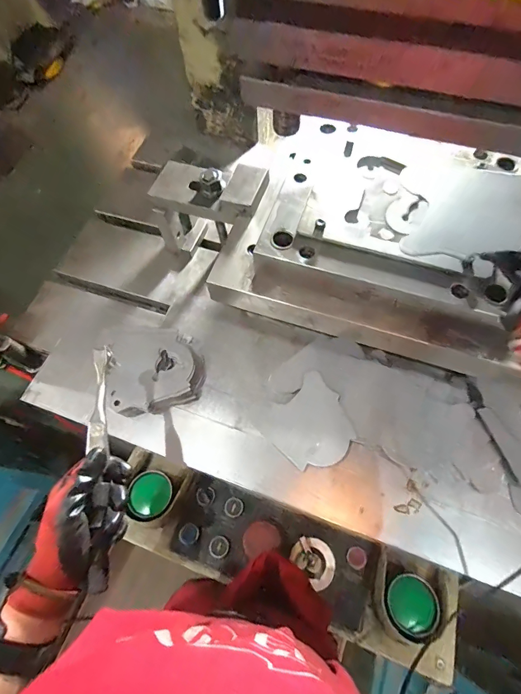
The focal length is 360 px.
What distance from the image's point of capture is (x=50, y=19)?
1888 mm

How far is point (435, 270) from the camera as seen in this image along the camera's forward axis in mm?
436

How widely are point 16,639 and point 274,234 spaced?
482 millimetres

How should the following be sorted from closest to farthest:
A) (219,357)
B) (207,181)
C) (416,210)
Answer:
1. (416,210)
2. (207,181)
3. (219,357)

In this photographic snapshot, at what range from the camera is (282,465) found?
532 mm

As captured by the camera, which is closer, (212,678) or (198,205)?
(212,678)

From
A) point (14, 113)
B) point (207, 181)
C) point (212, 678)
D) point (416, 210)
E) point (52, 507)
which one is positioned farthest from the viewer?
point (14, 113)

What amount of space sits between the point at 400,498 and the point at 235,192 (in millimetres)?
493

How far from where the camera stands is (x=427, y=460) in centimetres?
52.1

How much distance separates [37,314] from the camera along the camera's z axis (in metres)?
0.657

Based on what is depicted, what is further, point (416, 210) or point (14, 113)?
point (14, 113)

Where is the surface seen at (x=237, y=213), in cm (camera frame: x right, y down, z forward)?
(-3.3, -19.6, 53.1)

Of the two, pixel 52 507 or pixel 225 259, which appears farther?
pixel 225 259

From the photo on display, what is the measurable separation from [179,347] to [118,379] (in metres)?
0.103

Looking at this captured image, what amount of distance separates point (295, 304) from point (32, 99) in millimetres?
2432

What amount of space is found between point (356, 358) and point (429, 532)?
10.40 inches

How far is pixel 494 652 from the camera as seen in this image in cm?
65.6

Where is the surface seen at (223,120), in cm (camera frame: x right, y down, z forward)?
(-7.9, -48.8, 78.2)

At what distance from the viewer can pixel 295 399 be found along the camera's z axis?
1.847 feet

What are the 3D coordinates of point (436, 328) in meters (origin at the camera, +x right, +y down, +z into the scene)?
(0.217, -0.023, 0.446)

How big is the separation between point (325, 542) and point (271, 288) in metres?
0.393

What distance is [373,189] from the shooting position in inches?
19.04

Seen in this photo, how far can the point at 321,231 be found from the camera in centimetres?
45.4
